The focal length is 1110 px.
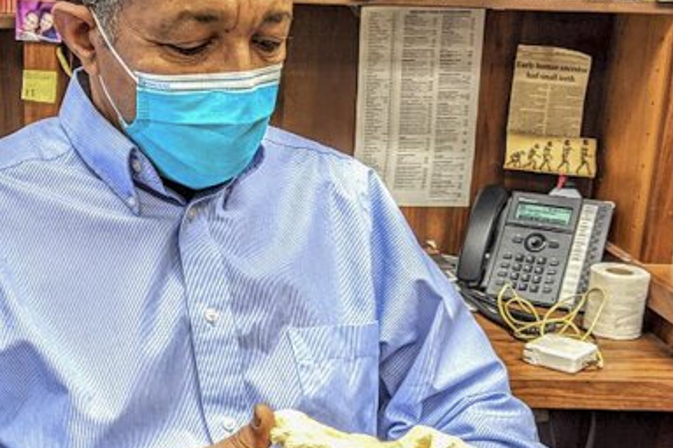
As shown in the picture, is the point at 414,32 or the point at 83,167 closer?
the point at 83,167

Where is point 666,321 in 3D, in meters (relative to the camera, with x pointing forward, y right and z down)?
(1.86, 0.54, 0.16)

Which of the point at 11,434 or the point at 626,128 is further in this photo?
the point at 626,128

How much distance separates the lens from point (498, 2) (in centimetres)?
186

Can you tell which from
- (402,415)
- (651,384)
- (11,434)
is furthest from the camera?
(651,384)

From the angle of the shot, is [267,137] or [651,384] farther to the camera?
[651,384]

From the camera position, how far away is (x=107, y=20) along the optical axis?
3.92 feet

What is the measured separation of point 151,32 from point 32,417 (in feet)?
1.39

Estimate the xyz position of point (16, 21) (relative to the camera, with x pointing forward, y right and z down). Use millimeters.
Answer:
(1731, -505, -320)

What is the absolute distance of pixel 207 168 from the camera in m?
1.24

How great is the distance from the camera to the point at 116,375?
115 cm

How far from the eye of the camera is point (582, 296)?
1939 mm

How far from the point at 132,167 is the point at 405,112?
3.14 feet

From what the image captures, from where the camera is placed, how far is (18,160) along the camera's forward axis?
1220 mm

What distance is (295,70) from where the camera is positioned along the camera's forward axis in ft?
6.81

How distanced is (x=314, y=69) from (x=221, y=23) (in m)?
0.93

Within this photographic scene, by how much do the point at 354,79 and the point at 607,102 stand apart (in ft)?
1.56

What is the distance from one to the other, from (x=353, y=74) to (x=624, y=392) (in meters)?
0.77

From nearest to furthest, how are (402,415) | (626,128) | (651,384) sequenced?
(402,415) < (651,384) < (626,128)

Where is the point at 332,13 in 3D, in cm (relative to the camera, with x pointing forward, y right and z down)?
(206, -1, -39)

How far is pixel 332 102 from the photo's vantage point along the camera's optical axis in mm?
2099

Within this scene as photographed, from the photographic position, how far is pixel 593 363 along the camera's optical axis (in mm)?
1751

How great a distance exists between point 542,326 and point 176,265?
0.81 metres
